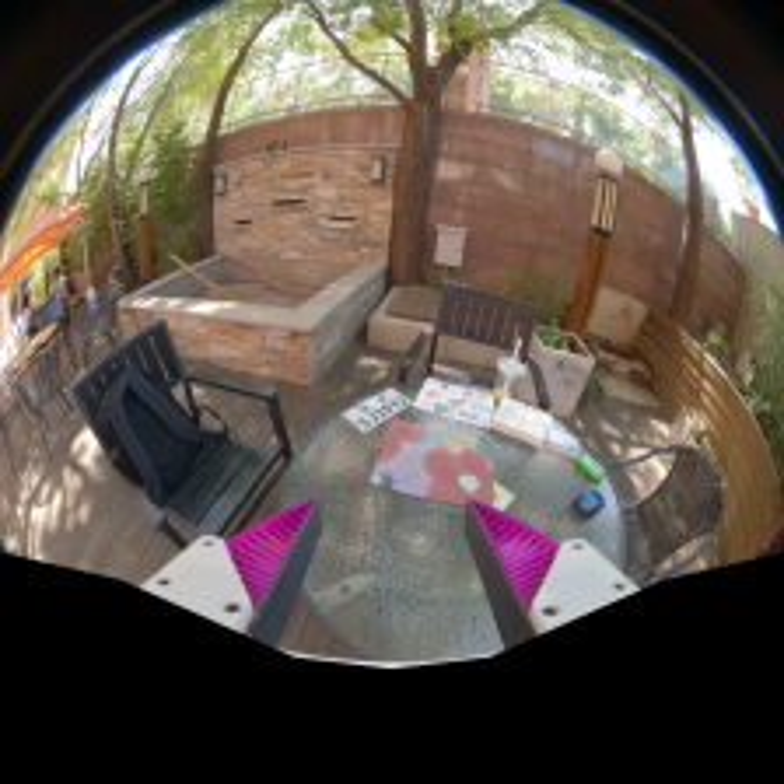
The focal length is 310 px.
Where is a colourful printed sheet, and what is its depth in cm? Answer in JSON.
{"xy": [442, 463], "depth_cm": 65.3}
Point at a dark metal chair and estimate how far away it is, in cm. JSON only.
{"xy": [222, 495], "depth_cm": 84.6}
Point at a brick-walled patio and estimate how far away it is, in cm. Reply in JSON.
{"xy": [526, 194], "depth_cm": 260.5}
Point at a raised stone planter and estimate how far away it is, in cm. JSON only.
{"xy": [253, 316], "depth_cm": 185.8}
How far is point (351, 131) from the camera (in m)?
2.357
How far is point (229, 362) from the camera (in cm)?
210.6
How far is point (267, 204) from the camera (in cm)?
300.5
